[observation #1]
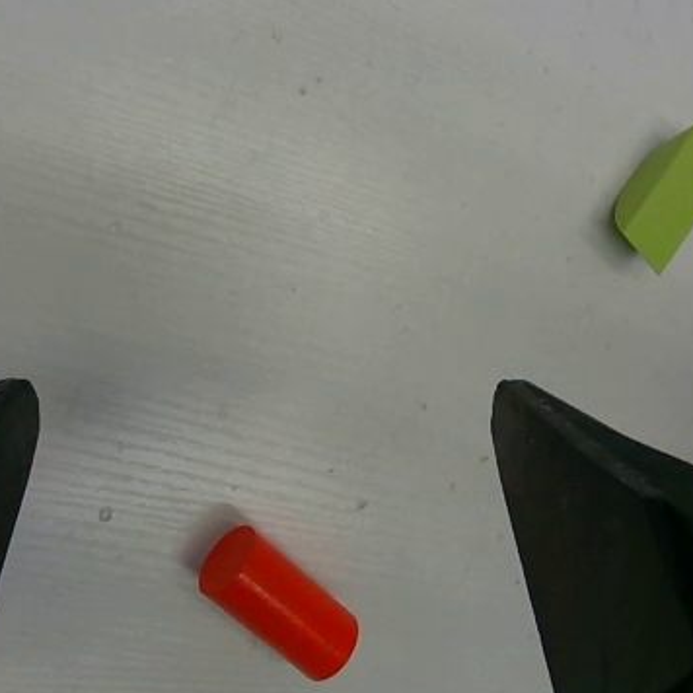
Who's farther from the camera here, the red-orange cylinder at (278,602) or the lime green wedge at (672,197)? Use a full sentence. Comparing the lime green wedge at (672,197) and the red-orange cylinder at (278,602), the more distant object is the lime green wedge.
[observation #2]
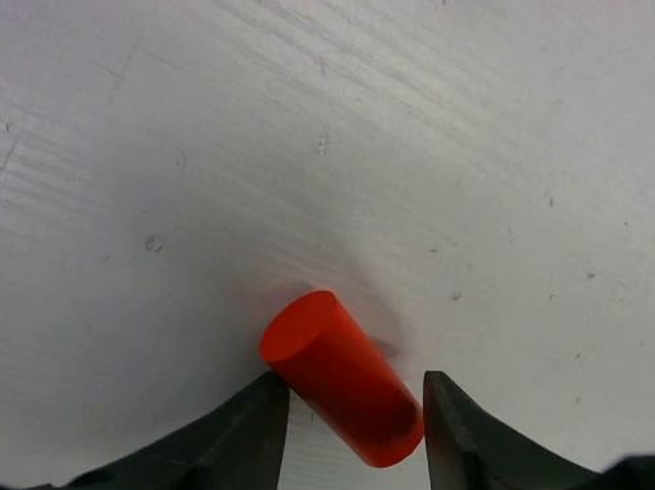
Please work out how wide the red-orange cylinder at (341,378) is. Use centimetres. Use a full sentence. The breadth of the red-orange cylinder at (341,378) is about 2.3 centimetres.
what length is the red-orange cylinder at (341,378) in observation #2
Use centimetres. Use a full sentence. The maximum extent of the red-orange cylinder at (341,378) in observation #2 is roughly 5.4 centimetres.
